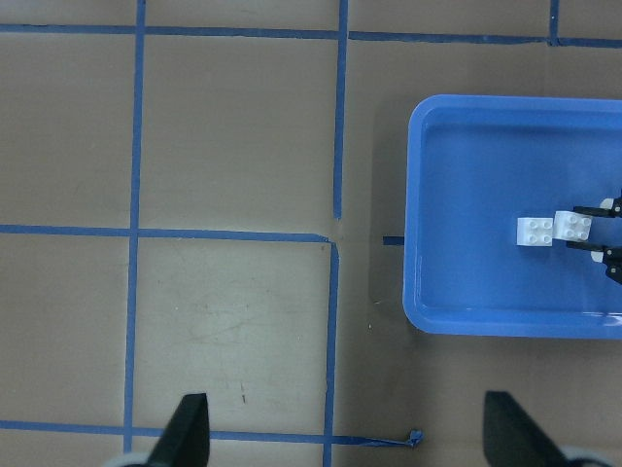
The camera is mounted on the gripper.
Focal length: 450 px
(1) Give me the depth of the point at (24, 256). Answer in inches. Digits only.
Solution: 21.5
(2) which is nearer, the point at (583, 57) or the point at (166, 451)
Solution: point at (166, 451)
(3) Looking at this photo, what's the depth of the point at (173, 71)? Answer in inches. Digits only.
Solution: 21.2
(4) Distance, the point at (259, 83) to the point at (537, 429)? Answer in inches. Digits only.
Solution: 19.5
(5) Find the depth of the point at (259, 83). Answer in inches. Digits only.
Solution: 21.2
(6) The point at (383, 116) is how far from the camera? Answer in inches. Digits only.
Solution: 21.0
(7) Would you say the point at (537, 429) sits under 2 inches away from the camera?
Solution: no
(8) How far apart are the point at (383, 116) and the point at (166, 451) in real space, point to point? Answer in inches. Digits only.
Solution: 18.9
